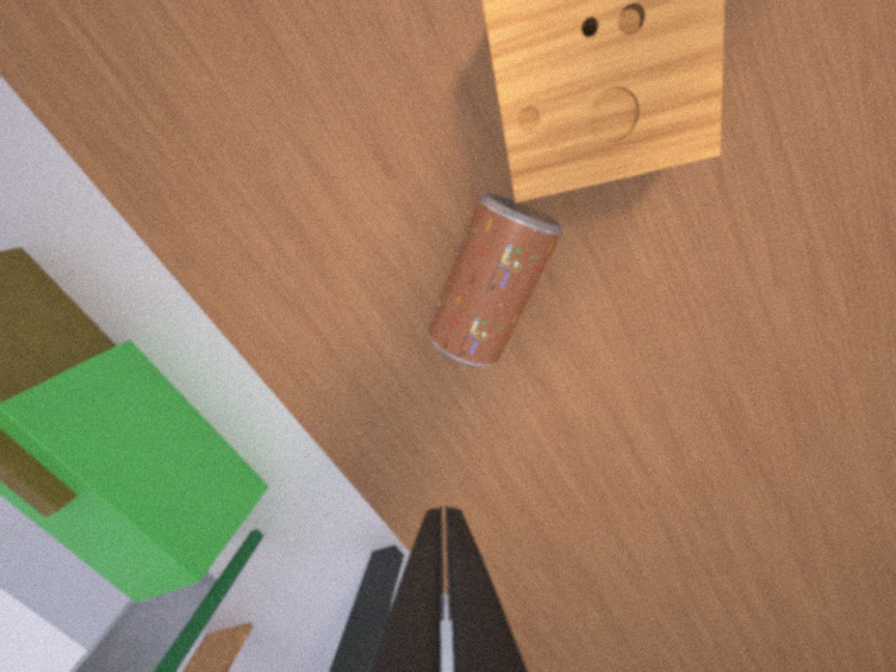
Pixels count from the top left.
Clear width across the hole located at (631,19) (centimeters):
1.3 cm
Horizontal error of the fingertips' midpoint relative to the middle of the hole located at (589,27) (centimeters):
16.3 cm
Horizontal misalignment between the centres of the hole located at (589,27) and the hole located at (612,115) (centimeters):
4.5 cm
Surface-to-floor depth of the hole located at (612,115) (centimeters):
0.5 cm
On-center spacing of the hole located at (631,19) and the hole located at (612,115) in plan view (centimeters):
4.4 cm
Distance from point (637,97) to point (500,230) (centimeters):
10.4 cm
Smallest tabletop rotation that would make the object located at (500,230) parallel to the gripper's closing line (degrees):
69°
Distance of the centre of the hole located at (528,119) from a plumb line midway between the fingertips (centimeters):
11.5 cm
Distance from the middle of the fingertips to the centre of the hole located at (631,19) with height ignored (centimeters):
17.2 cm
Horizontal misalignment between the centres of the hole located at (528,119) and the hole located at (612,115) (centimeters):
4.7 cm
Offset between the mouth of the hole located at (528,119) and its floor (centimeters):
0.4 cm
